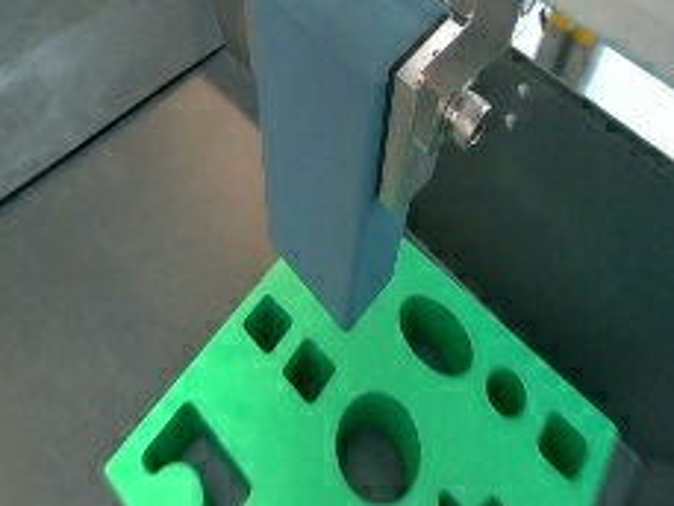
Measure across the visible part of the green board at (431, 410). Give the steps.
Actual size: about 28.5 cm
Endpoints: (154, 410), (596, 410)
Size in the image = 596 - 154 = 442 px
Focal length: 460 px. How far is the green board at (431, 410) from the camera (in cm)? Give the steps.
Distance from the camera = focal length * actual size / size in the image = 460 * 28.5 / 442 = 29.7 cm
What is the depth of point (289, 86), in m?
0.139
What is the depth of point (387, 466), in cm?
32.5
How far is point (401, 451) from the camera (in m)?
0.324
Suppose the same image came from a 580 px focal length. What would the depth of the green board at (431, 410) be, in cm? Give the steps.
Distance from the camera = focal length * actual size / size in the image = 580 * 28.5 / 442 = 37.4 cm
